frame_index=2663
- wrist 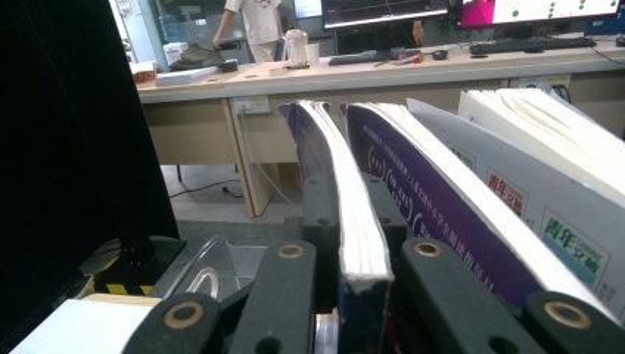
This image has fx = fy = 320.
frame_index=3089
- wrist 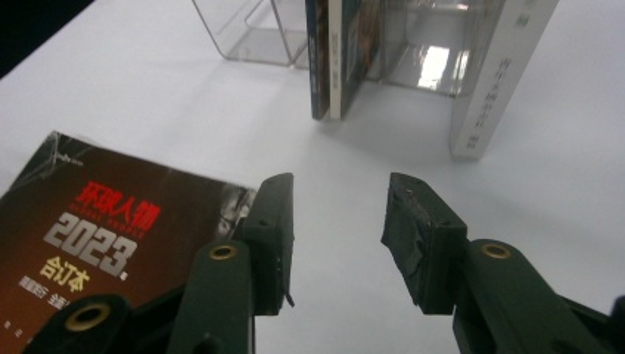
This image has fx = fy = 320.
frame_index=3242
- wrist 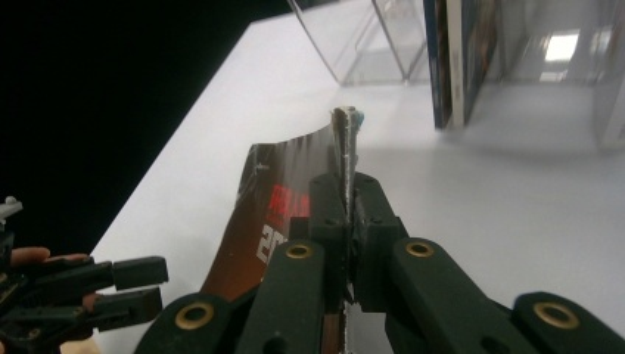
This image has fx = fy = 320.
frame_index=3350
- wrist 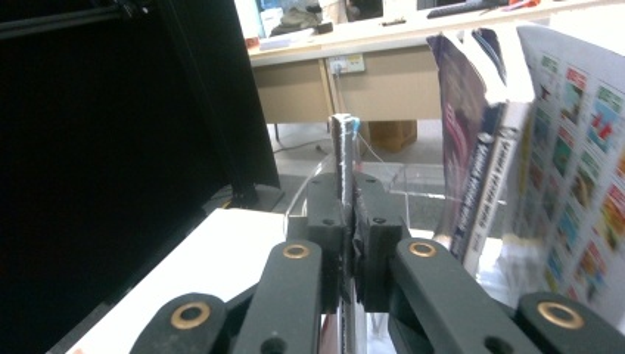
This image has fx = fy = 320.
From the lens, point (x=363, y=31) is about 1.54 m away.
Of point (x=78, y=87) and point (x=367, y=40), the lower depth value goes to point (x=78, y=87).
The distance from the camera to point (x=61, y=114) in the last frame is 1.05 m.
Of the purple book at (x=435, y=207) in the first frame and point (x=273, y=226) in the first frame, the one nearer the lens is the purple book at (x=435, y=207) in the first frame.
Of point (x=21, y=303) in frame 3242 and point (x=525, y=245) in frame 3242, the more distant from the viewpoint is point (x=21, y=303) in frame 3242.
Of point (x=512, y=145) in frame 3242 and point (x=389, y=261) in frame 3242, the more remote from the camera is point (x=512, y=145) in frame 3242.
